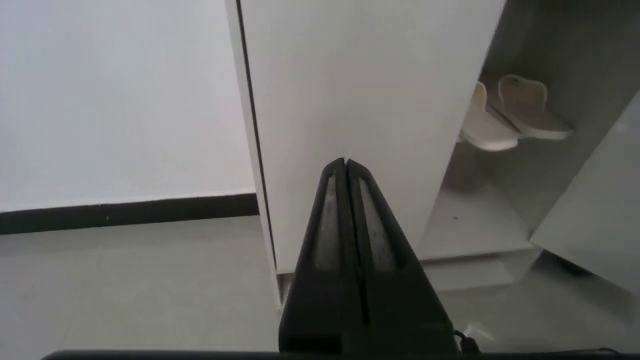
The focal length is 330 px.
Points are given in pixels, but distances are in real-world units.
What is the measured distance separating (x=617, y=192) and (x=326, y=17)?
464mm

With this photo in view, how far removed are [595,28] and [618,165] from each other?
0.19 meters

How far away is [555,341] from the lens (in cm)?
56.7

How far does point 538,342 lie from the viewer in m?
0.57

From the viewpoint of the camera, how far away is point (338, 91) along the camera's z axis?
30.5cm

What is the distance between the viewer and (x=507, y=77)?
0.51 m

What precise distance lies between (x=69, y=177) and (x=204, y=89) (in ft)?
1.13

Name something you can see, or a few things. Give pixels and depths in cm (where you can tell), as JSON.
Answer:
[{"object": "shelf", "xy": [480, 150]}, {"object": "floor", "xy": [131, 270], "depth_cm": 66.0}]

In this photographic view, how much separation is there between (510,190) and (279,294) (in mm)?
482

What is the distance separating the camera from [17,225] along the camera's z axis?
703mm

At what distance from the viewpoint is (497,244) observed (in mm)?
571

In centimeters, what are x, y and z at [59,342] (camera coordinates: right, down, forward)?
(-44.5, 27.3, 56.5)

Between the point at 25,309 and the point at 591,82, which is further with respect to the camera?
the point at 25,309

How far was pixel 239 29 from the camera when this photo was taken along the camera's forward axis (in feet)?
0.83

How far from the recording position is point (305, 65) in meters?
0.28

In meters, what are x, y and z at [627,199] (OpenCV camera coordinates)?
(0.420, 0.021, 0.441)

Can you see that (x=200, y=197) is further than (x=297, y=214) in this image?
Yes

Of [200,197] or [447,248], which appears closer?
[447,248]
